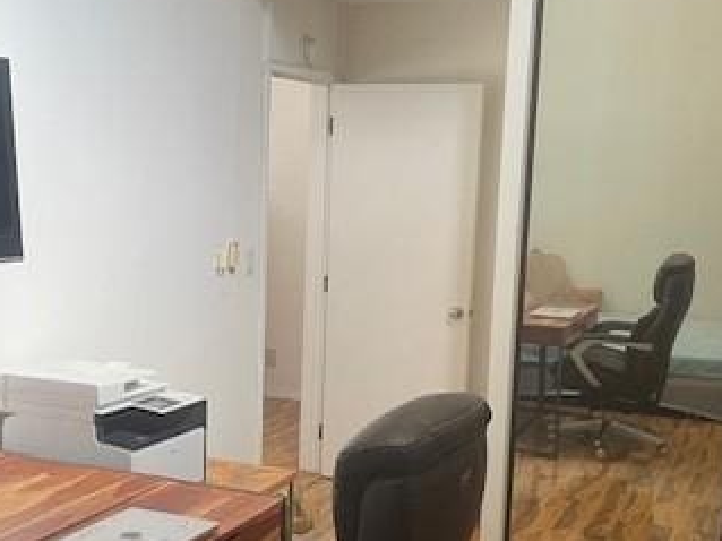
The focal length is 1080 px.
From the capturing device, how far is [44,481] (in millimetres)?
2666

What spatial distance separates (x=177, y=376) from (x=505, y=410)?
1.27 metres

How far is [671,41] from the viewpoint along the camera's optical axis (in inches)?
154

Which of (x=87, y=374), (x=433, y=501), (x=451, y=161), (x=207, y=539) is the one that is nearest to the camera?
(x=433, y=501)

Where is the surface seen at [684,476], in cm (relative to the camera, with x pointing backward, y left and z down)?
(-405, -121, 78)

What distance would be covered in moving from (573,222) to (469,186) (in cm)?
110

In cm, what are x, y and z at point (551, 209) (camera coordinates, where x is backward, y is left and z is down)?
(-410, -71, -22)

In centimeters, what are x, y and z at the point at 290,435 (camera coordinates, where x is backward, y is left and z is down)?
(-620, 41, 96)

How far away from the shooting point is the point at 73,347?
339 centimetres

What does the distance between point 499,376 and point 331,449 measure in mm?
1571

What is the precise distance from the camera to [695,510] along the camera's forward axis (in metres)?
4.03

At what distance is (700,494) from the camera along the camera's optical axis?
402 cm

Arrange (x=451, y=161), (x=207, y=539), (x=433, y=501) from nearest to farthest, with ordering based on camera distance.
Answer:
(x=433, y=501) < (x=207, y=539) < (x=451, y=161)

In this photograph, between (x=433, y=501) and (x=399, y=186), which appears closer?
(x=433, y=501)

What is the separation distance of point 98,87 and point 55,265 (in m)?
0.60

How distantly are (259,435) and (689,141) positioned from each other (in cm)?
215

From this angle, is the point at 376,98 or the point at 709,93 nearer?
the point at 709,93

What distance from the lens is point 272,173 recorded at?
278 inches

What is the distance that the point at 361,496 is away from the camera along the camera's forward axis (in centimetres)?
173

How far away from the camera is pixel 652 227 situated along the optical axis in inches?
157

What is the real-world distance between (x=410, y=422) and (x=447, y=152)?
349cm

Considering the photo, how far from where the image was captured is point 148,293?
3.77 meters

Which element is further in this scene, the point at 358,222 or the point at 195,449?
the point at 358,222
